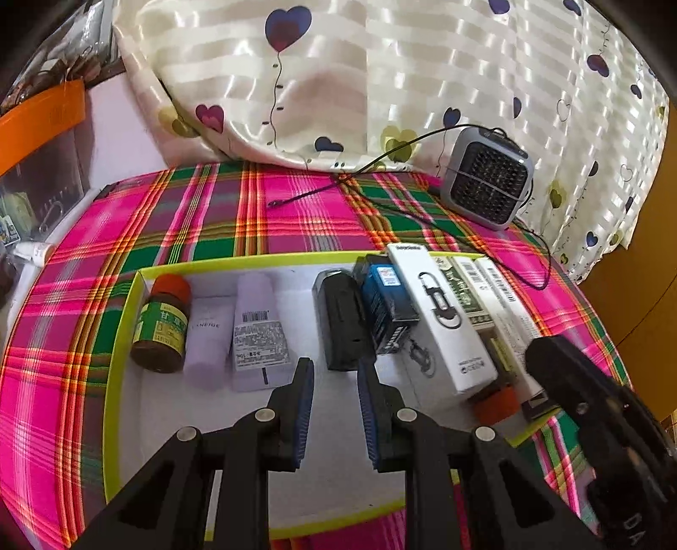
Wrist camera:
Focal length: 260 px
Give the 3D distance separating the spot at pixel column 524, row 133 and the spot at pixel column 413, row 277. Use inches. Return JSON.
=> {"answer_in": 20.4}
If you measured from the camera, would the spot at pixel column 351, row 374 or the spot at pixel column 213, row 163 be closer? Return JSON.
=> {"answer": "spot at pixel column 351, row 374"}
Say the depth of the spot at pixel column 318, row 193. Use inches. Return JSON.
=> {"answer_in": 11.8}
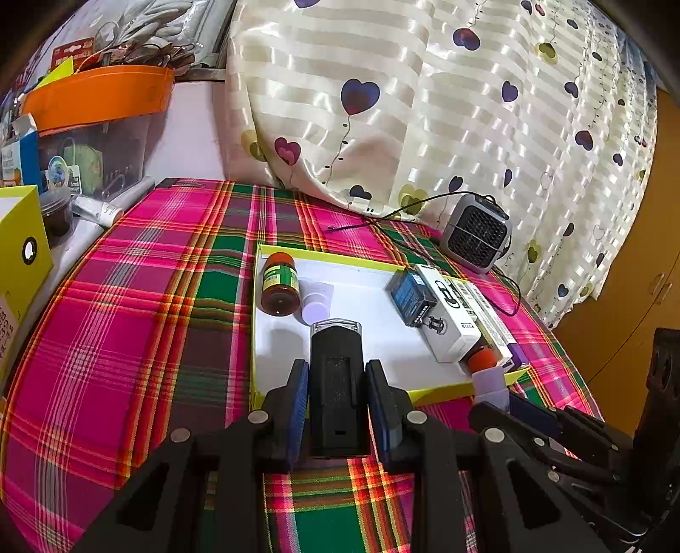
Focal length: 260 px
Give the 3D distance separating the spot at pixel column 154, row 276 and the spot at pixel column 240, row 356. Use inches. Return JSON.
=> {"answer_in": 4.8}
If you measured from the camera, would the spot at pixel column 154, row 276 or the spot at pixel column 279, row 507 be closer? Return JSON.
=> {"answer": "spot at pixel column 279, row 507"}
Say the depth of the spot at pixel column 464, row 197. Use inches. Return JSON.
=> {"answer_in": 16.2}
